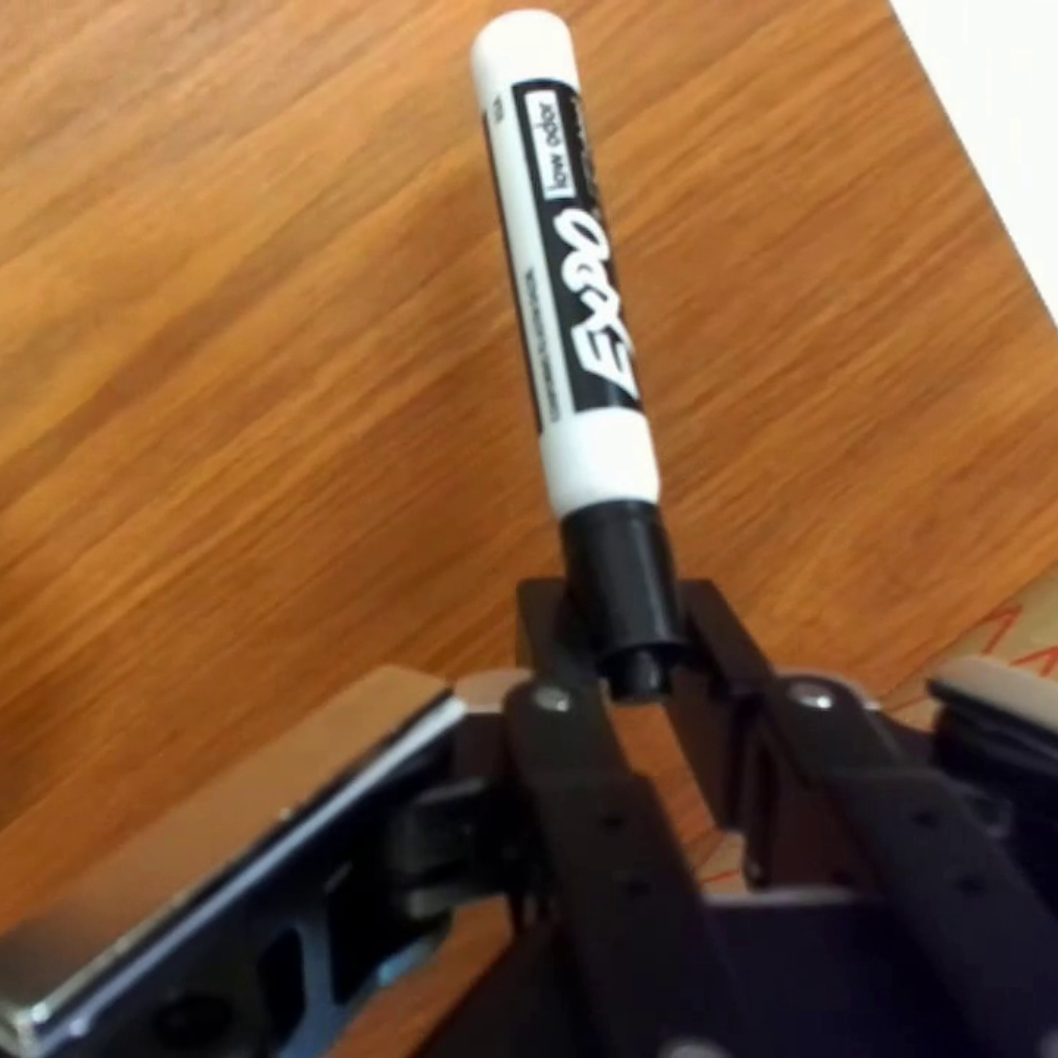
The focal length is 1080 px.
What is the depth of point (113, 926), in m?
0.09
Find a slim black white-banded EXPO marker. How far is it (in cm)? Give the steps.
Location: (579, 347)
Opposite edges: (526, 365), (633, 345)
Apparent size = √((633 - 526)² + (365 - 345)²) = 109 px
Real size ≈ 1.8 cm
Distance = focal length × real size / apparent size = 1080 × 1.8 / 109 = 17.8 cm
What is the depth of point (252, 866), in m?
0.10
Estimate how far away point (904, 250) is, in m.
0.29
